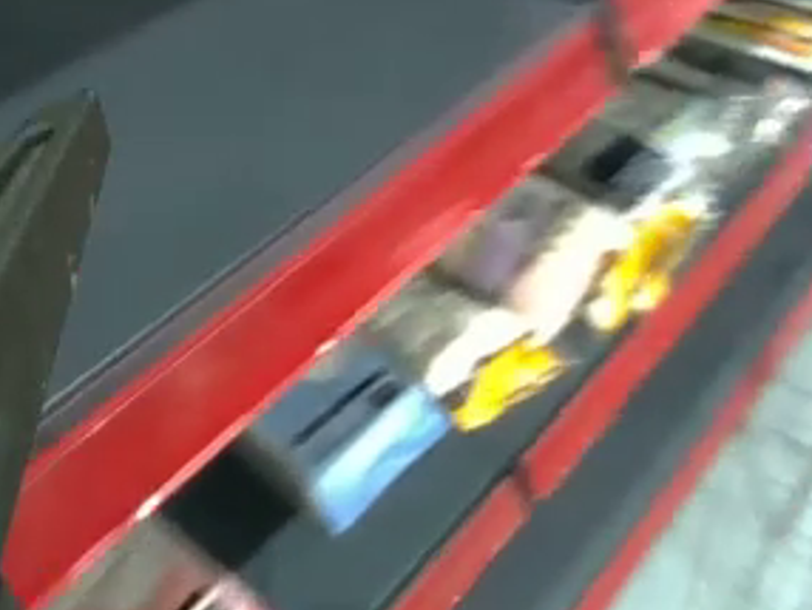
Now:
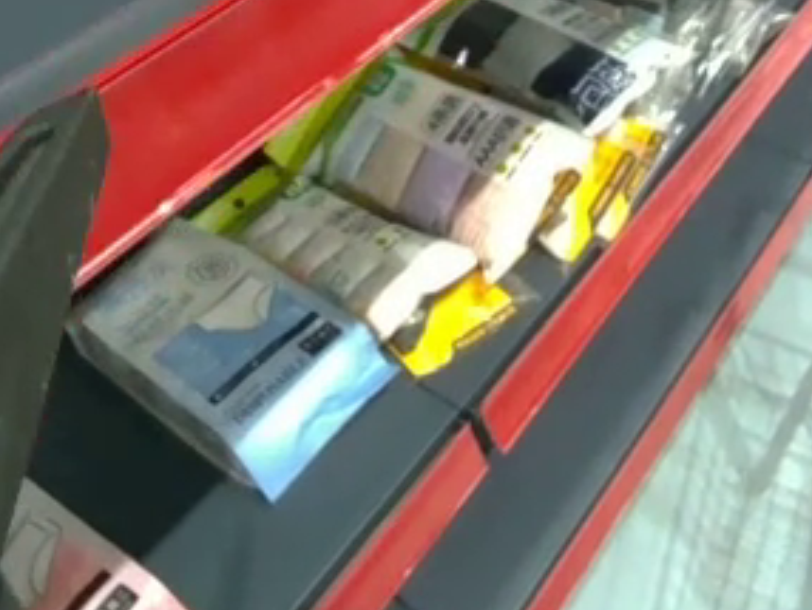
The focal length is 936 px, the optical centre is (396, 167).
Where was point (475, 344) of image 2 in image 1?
[522, 402]
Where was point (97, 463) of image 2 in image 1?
[191, 491]
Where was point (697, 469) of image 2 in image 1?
[722, 512]
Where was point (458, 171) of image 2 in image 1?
[512, 246]
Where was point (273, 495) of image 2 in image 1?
[341, 528]
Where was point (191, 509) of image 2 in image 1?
[269, 538]
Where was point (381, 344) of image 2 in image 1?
[437, 400]
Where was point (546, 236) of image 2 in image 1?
[589, 307]
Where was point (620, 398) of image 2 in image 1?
[652, 443]
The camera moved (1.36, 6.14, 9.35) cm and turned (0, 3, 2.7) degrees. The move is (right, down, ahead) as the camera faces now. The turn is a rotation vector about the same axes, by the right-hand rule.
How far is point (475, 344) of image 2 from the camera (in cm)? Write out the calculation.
Match in image 1: (522, 402)
Lens distortion: small
Without the rotation = (522, 402) rotated by (0, -3, -2.7) degrees = (483, 396)
Parallax in y = 396 - 344 = 52 px
Pixels from centre = 396 - 167 = 229 px
Depth = (focal length * move down - pixels from centre * move ahead) / parallax = (936 * 6.14 - 229 * 9.35) / 52 = (5747.04 - 2141.15) / 52 = 3605.89 / 52 = 69.3 cm
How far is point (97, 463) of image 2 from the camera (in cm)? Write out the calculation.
Match in image 1: (191, 491)
Lens distortion: small
Without the rotation = (191, 491) rotated by (0, -3, -2.7) degrees = (155, 506)
Parallax in x = 155 - 97 = 58 px
Pixels from centre = 155 - 396 = -241 px
Depth = (focal length * move right - pixels from centre * move ahead) / parallax = (936 * 1.36 - (-241) * 9.35) / 58 = (1272.96 - (-2253.35)) / 58 = 3526.31 / 58 = 60.8 cm
